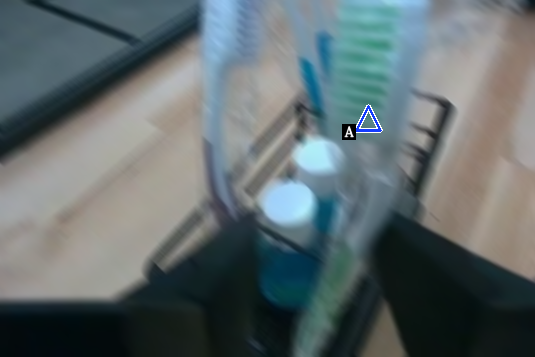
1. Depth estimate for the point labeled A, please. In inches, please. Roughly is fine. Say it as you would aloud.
three inches
